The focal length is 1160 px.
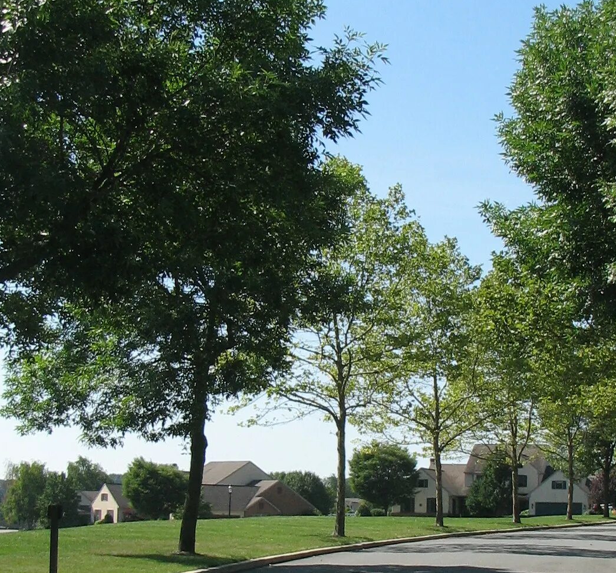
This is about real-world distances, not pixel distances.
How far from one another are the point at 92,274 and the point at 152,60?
9.42 ft

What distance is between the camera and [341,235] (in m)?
22.1

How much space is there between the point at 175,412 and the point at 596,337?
1014cm

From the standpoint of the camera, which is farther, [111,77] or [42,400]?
[42,400]

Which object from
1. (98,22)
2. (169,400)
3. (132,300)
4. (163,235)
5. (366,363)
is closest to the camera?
(98,22)

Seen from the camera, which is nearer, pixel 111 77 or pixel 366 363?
pixel 111 77

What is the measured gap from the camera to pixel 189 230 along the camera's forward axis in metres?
15.9

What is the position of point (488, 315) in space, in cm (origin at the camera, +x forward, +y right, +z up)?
(2623, 411, -66)

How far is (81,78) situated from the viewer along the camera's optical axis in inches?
548

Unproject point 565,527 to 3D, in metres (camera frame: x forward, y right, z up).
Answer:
(61.63, 13.70, -12.80)

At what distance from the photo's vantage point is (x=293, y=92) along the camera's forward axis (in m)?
15.6

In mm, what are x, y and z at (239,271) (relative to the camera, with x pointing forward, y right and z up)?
(18577, -1077, 238)

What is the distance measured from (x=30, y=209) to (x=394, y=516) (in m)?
64.8

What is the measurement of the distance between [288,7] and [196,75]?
1837 millimetres

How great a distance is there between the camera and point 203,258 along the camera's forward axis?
55.2 feet

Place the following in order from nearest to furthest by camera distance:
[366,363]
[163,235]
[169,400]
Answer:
[163,235]
[169,400]
[366,363]

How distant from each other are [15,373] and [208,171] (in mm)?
18463

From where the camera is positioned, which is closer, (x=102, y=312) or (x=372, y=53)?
(x=372, y=53)

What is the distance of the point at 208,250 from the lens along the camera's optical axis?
1672 centimetres

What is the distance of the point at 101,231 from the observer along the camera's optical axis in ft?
48.7

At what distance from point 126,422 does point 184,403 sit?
157cm

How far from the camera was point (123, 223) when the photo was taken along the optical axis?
51.6 feet

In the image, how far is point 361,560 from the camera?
94.9 ft
